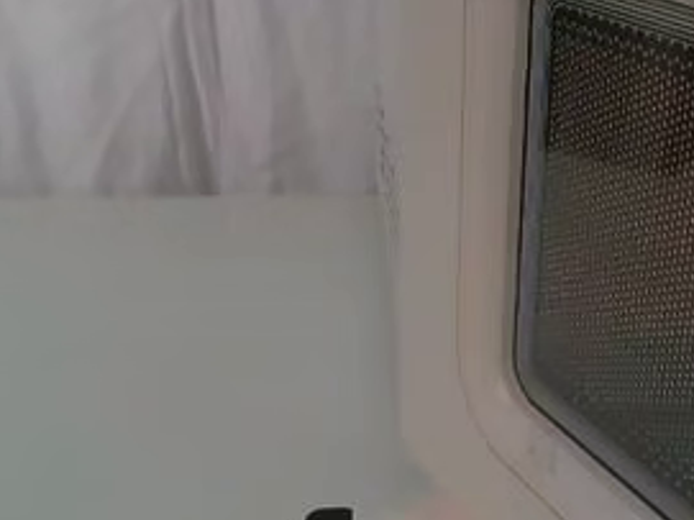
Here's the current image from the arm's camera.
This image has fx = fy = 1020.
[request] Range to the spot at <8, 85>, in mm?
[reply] ~679 mm.
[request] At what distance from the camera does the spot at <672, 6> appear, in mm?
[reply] ~205 mm.
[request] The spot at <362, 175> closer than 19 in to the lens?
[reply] Nope.
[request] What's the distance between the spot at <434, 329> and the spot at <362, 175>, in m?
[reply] ~0.383 m.
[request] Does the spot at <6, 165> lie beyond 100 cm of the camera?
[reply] Nope.
